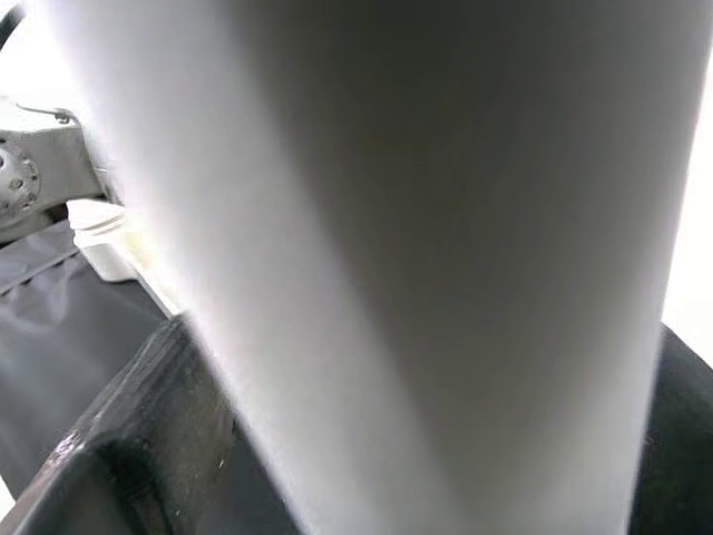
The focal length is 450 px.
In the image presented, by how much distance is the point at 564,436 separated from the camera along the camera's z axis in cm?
6.1

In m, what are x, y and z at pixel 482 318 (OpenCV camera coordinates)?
(0.018, 0.008, 0.065)

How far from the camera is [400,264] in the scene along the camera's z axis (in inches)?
2.37

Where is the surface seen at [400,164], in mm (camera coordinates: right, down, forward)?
(6, -13, 60)

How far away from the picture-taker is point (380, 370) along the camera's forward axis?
63 mm

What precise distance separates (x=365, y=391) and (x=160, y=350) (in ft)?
0.10

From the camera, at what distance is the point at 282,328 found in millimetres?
58

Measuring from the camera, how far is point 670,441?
63 millimetres

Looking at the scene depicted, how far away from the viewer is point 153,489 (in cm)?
6.2

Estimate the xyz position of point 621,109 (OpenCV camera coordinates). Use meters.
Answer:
(0.031, -0.018, 0.052)

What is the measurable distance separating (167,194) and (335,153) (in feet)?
0.09

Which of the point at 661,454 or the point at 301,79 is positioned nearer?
the point at 301,79

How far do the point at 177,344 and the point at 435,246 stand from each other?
39mm

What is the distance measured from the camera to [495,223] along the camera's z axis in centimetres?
6.5

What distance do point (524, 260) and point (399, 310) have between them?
0.065ft

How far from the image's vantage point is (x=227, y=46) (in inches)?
1.78

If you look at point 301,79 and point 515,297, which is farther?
point 515,297

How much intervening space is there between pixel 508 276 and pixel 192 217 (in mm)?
44

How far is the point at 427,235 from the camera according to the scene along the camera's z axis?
0.06m

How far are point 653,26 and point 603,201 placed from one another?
0.06 meters
